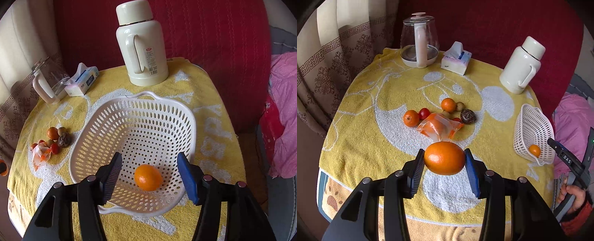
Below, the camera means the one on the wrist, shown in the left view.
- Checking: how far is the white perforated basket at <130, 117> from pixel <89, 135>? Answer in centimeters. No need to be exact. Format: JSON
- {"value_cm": 8}
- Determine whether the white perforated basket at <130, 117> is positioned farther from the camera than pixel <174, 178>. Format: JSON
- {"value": true}
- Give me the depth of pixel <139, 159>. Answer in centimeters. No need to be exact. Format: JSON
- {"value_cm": 20}
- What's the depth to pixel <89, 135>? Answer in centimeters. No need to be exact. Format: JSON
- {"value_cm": 19}
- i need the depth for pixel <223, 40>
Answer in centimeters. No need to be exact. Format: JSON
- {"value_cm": 54}
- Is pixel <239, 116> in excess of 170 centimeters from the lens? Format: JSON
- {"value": false}
